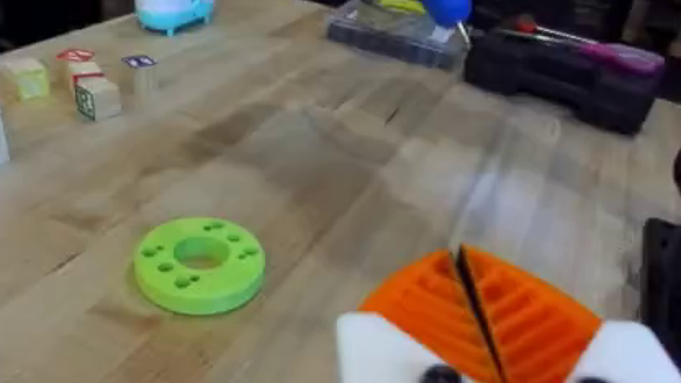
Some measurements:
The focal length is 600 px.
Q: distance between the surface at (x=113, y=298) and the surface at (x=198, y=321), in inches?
approximately 2.3 inches
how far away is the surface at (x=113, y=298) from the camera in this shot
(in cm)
approximately 38.1 centimeters
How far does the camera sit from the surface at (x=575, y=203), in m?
approximately 0.589 meters
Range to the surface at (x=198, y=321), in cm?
approximately 37.5 centimeters
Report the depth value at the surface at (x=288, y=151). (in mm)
approximately 588 millimeters
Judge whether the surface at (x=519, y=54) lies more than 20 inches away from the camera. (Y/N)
Y
